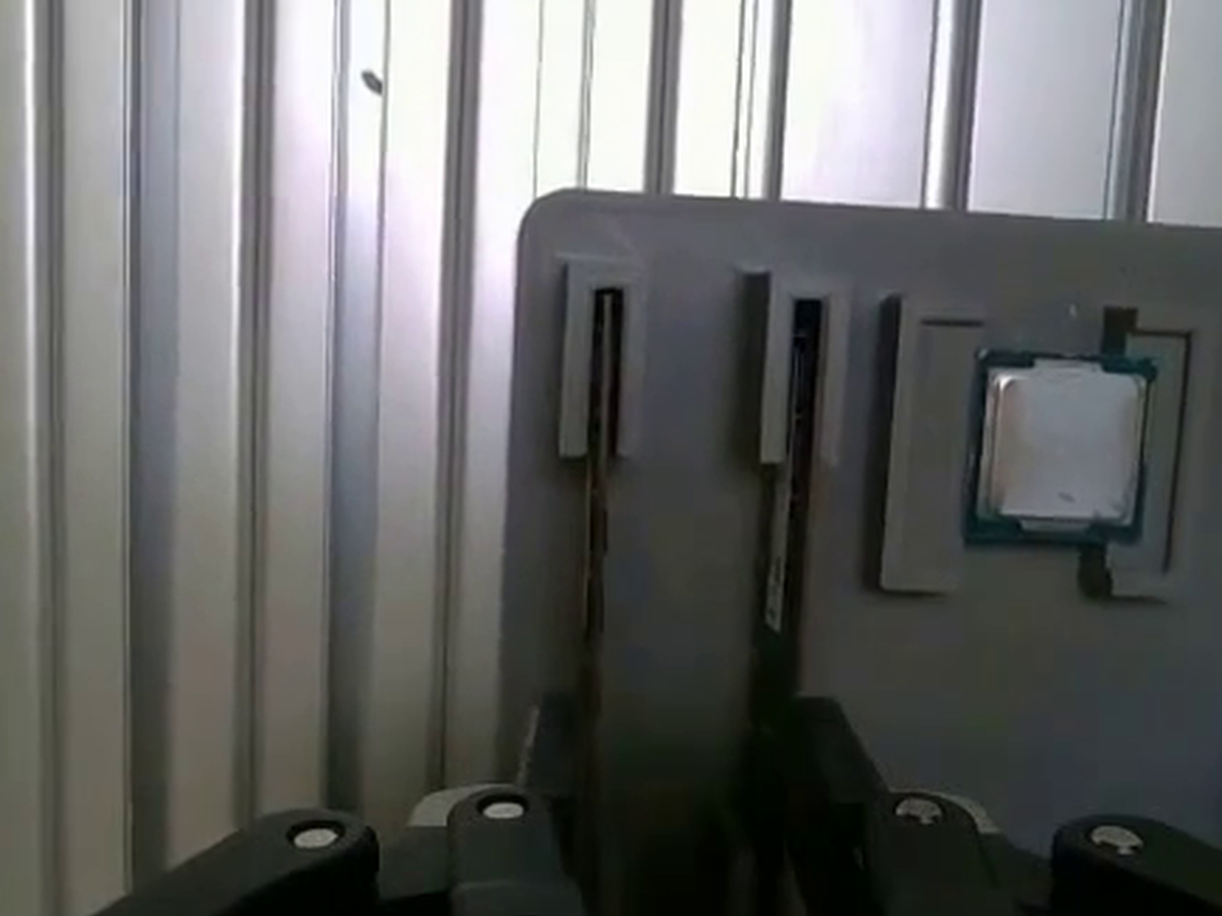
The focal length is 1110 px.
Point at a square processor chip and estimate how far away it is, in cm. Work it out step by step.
Pixel: (1057, 465)
Opposite edges: (1055, 542), (1064, 356)
Span in the image = sqrt((1064 - 1055)^2 + (542 - 356)^2) = 186 px
Actual span: about 3.7 cm
Depth = focal length * actual span / span in the image = 1110 * 3.7 / 186 = 22.1 cm
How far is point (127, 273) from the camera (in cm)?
21.8
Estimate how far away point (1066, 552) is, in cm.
22.9
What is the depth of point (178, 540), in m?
0.224
